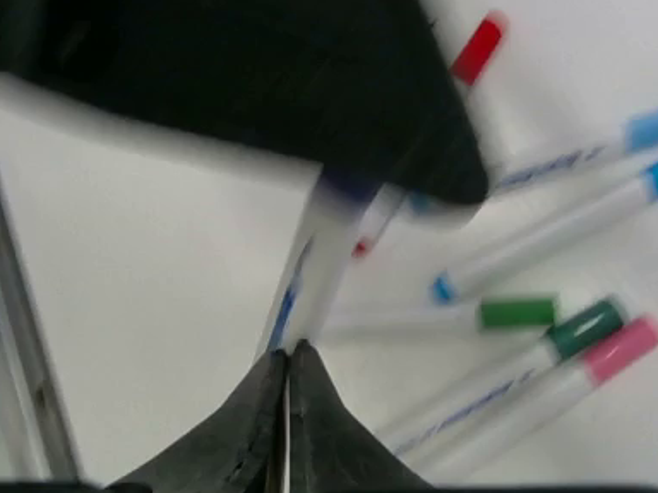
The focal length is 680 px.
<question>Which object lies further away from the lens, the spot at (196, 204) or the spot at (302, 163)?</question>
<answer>spot at (196, 204)</answer>
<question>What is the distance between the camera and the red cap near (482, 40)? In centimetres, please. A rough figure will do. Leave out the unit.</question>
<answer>30</answer>
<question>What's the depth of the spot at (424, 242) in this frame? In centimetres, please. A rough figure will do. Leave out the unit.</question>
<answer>29</answer>
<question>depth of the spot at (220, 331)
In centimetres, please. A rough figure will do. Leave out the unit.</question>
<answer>31</answer>
